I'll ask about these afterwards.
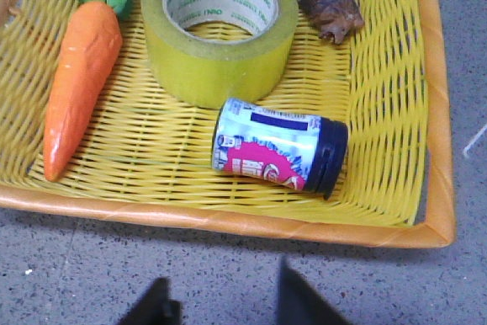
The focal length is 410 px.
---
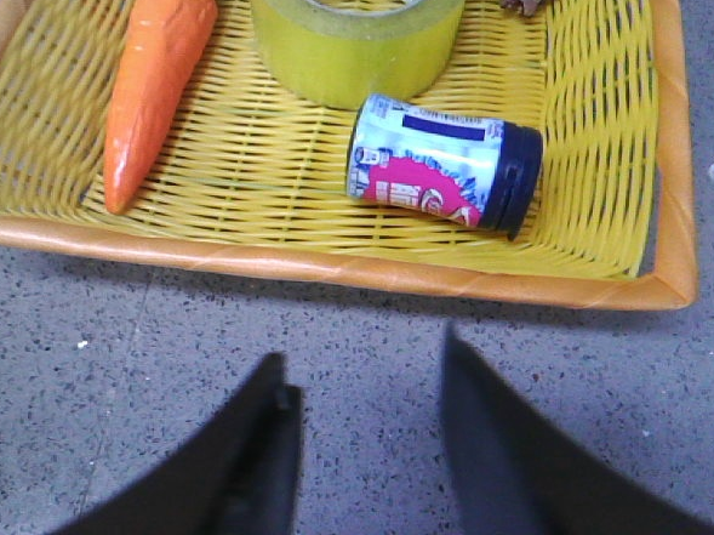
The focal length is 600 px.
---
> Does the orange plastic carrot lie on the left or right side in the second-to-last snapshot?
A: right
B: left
B: left
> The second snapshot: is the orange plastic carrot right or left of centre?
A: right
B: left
B: left
